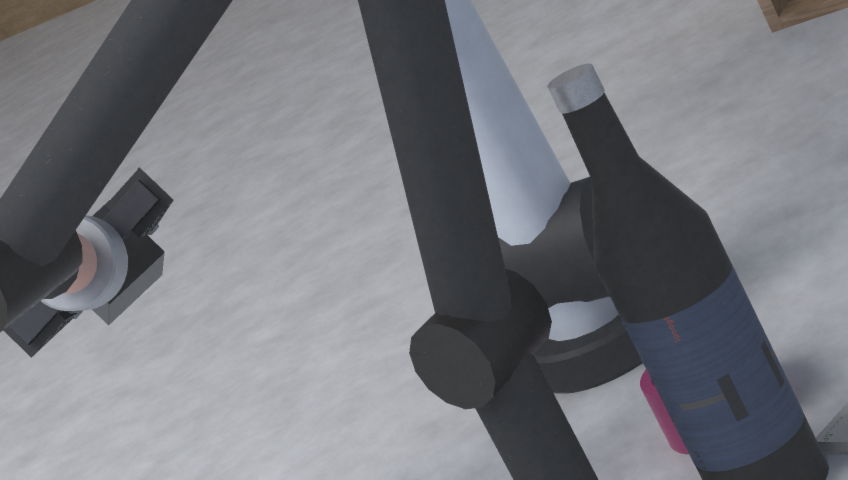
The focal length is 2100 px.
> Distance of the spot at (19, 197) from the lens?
1.20 metres
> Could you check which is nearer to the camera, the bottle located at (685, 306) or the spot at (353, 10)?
the bottle located at (685, 306)
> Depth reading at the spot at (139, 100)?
1.17 metres
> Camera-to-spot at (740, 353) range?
1.27 metres
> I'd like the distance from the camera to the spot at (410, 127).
1.18 metres
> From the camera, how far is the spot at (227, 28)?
3.98 metres
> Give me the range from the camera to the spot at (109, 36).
1.17 metres
